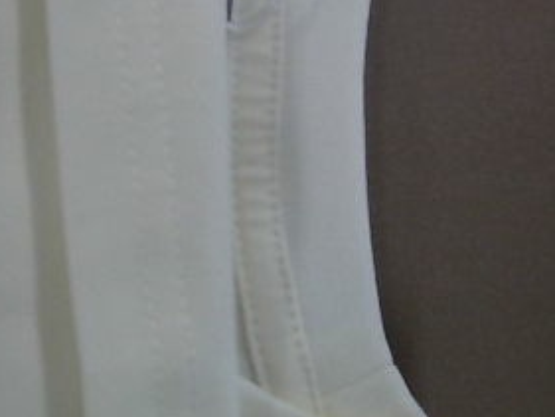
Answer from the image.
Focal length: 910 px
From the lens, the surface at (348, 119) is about 0.18 m away.
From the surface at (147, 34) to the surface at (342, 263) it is 0.06 m.
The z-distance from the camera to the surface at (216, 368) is 0.17 m.
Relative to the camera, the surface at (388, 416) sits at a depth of 0.18 m.
